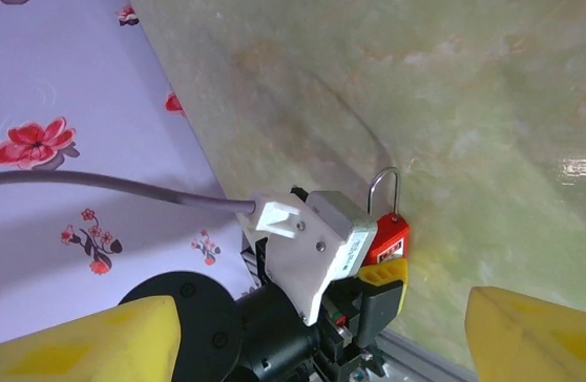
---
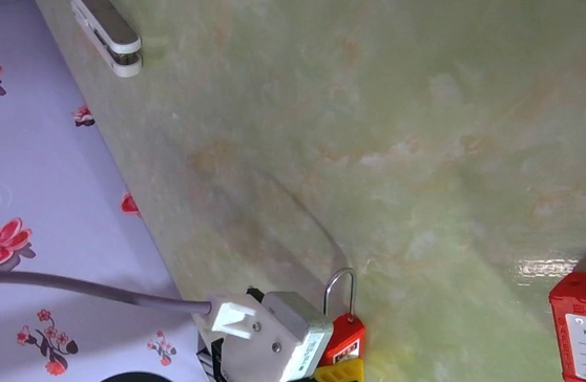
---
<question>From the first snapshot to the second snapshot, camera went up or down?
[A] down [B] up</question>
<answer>B</answer>
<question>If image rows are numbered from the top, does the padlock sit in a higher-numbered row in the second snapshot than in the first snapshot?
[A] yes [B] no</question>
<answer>A</answer>
